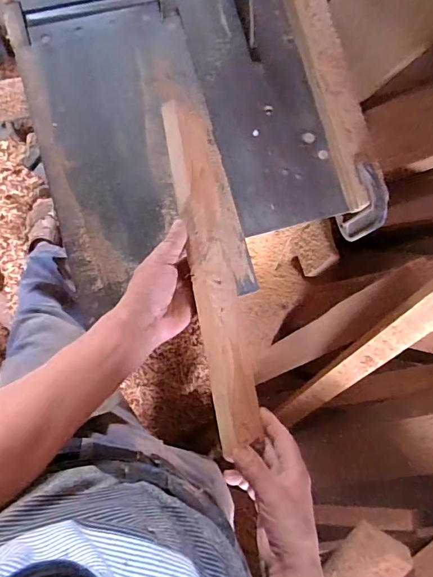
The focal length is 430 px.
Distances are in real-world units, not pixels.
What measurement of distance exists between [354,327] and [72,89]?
2.130 ft

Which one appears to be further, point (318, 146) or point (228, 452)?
point (318, 146)

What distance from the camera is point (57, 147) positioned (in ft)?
2.118

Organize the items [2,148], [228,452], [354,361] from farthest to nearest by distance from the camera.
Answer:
[2,148]
[354,361]
[228,452]

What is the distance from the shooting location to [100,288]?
0.632 m

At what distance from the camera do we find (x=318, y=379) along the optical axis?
96.5 cm

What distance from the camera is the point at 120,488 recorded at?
36.5 cm

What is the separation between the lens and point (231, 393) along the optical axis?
0.478 meters

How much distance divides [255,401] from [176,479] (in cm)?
13.5

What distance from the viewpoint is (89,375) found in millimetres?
398

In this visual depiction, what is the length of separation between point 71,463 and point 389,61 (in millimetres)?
916

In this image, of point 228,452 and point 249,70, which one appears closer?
point 228,452

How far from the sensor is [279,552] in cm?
43.3

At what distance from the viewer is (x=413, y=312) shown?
67.3 centimetres

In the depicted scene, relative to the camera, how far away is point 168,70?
0.673 metres

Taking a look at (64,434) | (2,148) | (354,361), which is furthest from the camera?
(2,148)

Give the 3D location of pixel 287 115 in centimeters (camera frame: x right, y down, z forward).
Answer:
(11.4, -27.8, 68.9)

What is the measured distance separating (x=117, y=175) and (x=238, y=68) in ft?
0.867

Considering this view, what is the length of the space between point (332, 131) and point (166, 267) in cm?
38.7

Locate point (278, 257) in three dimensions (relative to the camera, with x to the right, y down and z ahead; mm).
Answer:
(146, -72, 1012)

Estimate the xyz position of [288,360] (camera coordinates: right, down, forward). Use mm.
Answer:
(169, 169, 1014)

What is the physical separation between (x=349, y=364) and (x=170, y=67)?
0.617 meters

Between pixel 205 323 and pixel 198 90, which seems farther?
pixel 198 90
